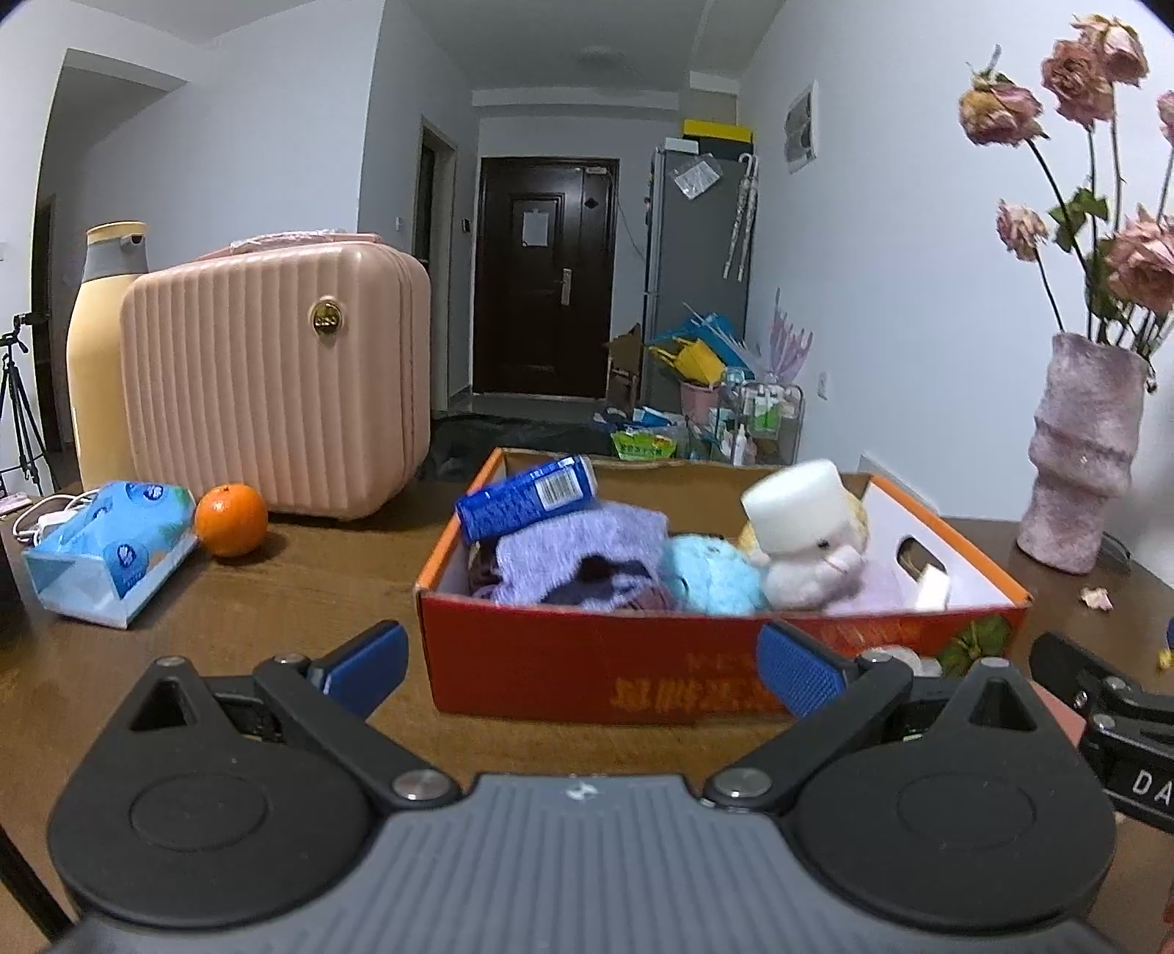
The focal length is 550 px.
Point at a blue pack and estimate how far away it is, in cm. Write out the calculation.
Location: (525, 496)
Edges: (459, 522), (594, 475)
Apparent span = √((594 - 459)² + (522 - 475)²) = 143 px
Actual span ≈ 7.8 cm
Depth = focal length × actual span / apparent span = 550 × 7.8 / 143 = 30.0 cm
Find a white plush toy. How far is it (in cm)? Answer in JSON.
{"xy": [808, 551], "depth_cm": 29.1}
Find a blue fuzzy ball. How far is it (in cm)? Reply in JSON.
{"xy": [709, 577], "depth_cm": 32.8}
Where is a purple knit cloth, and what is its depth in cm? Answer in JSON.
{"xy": [574, 559], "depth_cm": 24.7}
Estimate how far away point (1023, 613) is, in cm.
23.0
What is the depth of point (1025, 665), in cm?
28.0
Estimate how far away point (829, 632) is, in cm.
22.8
